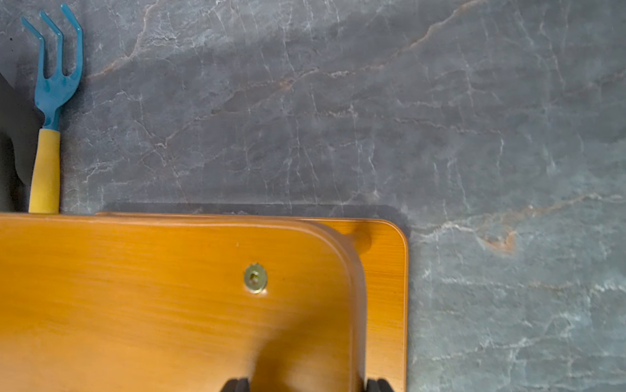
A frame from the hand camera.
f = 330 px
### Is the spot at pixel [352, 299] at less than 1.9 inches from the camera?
No.

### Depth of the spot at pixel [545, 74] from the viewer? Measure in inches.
8.1 inches.

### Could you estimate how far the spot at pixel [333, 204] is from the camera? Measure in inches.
9.6 inches.

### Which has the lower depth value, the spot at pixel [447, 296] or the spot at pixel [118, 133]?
The spot at pixel [447, 296].

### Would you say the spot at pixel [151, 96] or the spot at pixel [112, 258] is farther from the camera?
The spot at pixel [151, 96].

